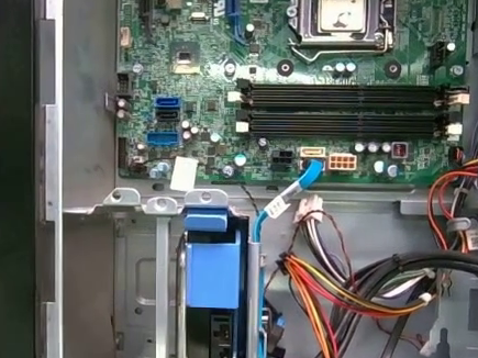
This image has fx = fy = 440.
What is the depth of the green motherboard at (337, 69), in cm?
31.7
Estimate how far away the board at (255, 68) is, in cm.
31.7
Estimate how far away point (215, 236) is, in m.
0.18
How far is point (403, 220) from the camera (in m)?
0.32
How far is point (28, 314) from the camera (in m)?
0.17
